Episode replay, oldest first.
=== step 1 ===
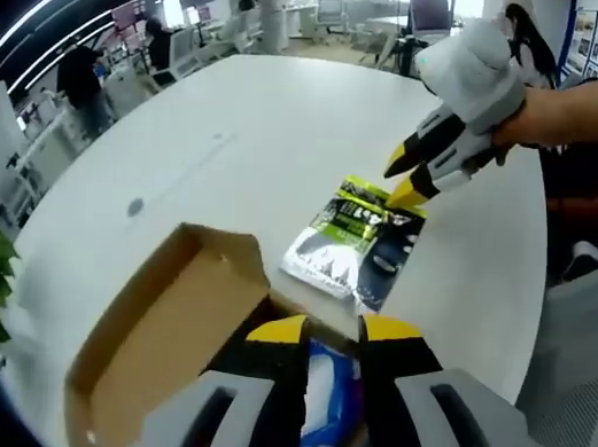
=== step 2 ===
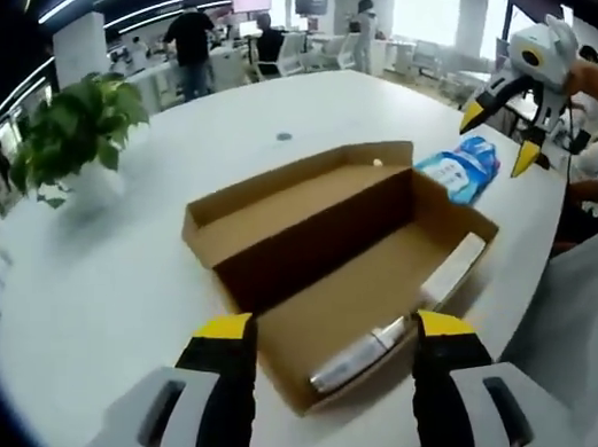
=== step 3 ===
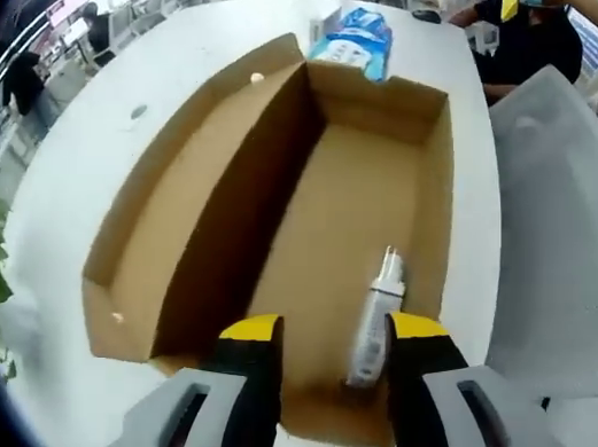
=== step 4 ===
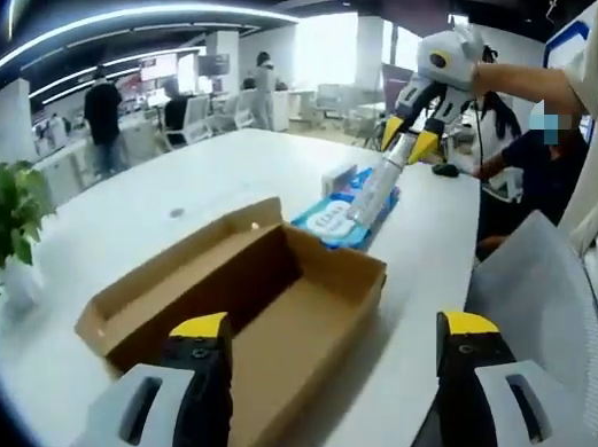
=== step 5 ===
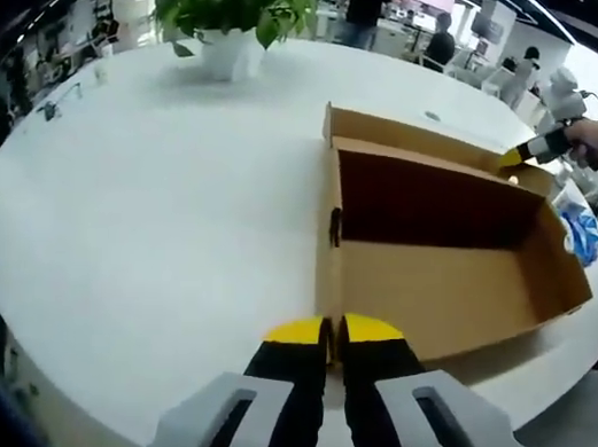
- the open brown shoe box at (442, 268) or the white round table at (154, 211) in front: the open brown shoe box
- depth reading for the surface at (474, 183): 18 cm
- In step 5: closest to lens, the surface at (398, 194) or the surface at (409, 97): the surface at (398, 194)
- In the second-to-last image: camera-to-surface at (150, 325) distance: 20 cm
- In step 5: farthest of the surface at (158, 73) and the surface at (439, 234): the surface at (158, 73)
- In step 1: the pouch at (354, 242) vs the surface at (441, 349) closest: the surface at (441, 349)
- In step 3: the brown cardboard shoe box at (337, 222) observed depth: 23 cm
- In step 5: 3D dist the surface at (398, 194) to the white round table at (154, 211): 26 cm
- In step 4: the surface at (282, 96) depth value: 405 cm
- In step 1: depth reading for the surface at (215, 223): 32 cm
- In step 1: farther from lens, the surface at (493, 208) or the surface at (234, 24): the surface at (234, 24)
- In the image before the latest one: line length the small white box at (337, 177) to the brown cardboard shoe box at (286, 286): 28 cm
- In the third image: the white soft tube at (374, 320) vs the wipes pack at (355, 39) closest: the white soft tube
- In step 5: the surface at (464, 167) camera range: 31 cm
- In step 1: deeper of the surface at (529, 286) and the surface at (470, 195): the surface at (470, 195)
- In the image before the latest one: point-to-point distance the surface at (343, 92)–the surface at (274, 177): 443 cm
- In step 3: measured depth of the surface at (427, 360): 6 cm
